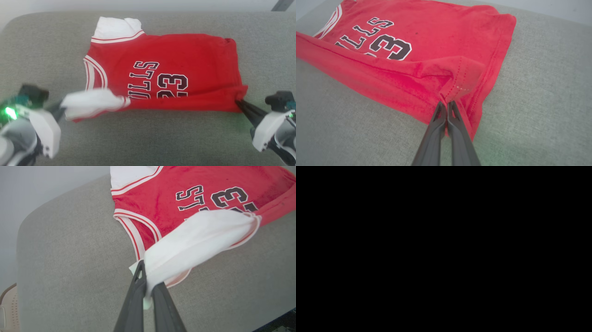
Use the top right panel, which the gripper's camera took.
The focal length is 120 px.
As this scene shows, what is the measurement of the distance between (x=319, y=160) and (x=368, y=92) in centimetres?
12.1

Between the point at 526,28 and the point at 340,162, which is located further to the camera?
the point at 526,28

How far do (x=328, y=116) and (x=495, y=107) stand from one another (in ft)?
0.84

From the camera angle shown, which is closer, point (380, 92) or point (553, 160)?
point (553, 160)

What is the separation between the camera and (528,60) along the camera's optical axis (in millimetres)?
174

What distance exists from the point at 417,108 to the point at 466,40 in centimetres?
12.8

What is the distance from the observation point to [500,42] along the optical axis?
0.595 feet

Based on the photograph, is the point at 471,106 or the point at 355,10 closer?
the point at 471,106

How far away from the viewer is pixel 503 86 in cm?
15.7

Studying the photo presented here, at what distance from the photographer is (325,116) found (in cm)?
18.1

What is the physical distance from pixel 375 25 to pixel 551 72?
12.65 inches

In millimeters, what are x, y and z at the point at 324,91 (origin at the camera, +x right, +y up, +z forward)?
(-218, -15, 203)

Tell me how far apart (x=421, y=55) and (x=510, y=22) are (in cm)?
15.9

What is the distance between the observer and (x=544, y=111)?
139 millimetres

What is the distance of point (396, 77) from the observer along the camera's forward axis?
0.16 m

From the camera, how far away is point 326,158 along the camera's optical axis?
15.6 cm

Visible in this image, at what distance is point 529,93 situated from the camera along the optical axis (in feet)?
0.49

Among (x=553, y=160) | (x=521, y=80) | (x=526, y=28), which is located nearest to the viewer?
(x=553, y=160)

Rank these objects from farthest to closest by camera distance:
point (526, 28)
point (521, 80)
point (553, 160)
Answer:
point (526, 28) → point (521, 80) → point (553, 160)

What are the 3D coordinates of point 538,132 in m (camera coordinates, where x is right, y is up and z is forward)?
(0.108, -0.057, 0.129)

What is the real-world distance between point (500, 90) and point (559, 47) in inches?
5.36

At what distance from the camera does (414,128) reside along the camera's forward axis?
5.88 inches

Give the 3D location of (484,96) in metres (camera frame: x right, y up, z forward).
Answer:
(0.052, -0.017, 0.149)
